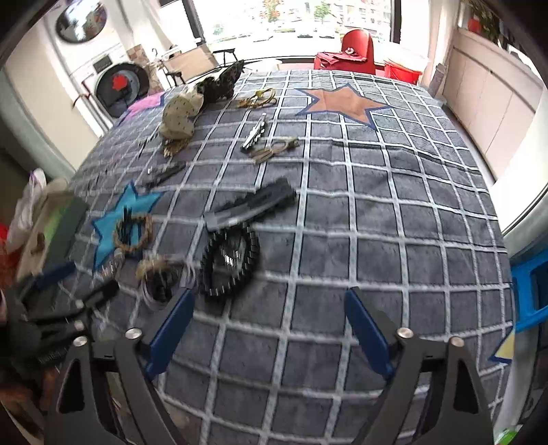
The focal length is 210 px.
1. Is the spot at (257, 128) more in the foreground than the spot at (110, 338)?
No
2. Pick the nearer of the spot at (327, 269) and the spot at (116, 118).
The spot at (327, 269)
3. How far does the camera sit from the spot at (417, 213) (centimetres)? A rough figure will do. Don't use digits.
Fifteen centimetres
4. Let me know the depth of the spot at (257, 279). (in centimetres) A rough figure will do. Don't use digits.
Fifteen centimetres
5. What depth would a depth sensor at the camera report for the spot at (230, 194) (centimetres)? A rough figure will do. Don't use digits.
Nineteen centimetres
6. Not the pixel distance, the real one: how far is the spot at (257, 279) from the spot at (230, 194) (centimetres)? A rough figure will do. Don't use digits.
Nine centimetres
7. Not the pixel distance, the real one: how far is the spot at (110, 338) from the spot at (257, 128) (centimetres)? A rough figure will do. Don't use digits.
Twenty-eight centimetres
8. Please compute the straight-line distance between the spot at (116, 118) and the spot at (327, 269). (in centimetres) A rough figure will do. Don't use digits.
One hundred ninety-one centimetres
